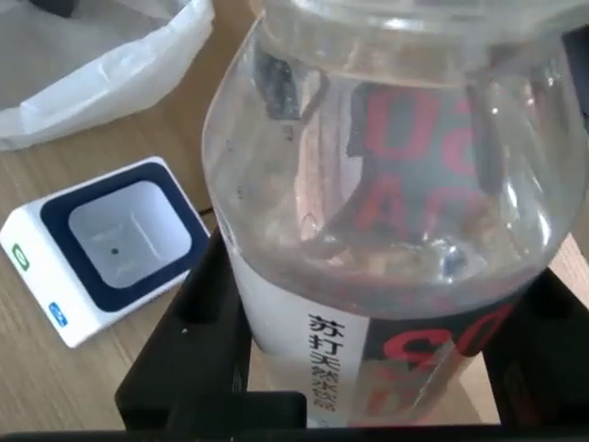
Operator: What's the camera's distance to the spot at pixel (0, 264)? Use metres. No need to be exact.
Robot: about 0.30m
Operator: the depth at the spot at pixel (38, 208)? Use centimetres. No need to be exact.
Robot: about 27cm
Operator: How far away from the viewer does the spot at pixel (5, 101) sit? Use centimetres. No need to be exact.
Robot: about 30cm
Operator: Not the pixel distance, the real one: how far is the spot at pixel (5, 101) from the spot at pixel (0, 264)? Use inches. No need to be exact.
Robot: about 5in
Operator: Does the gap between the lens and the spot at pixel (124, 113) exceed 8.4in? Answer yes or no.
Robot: yes
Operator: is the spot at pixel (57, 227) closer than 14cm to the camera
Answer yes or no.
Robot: no
